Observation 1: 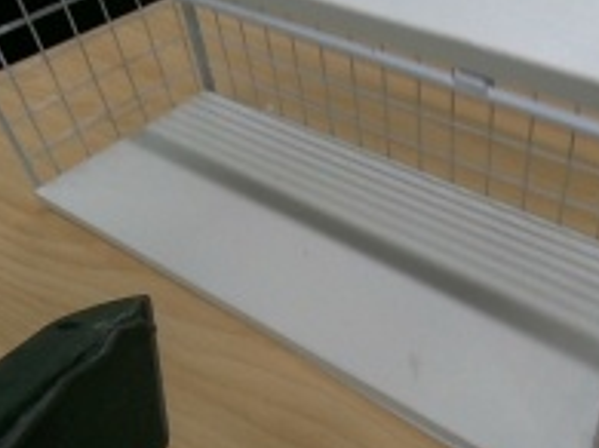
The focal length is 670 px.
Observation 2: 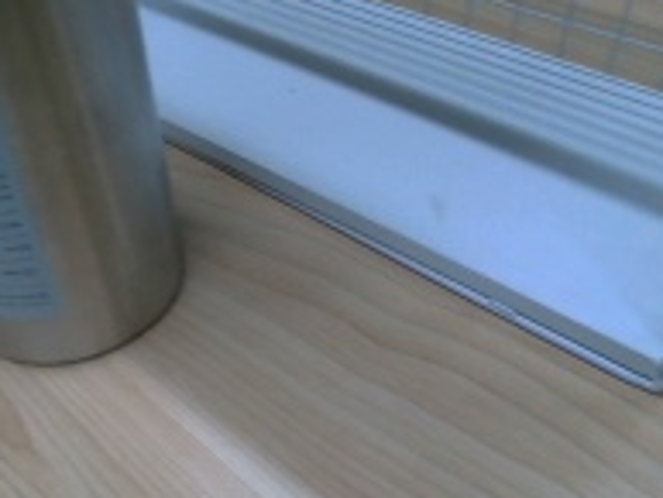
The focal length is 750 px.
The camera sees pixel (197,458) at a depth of 23.2 centimeters.
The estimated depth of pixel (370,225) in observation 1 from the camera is 40.7 centimeters.
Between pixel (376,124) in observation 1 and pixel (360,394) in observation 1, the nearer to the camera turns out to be pixel (360,394) in observation 1.
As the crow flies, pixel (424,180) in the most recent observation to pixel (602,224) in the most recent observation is 7.0 centimeters.
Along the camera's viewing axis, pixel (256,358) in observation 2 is 26.0 centimeters out.
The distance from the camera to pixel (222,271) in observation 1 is 39.7 centimeters.
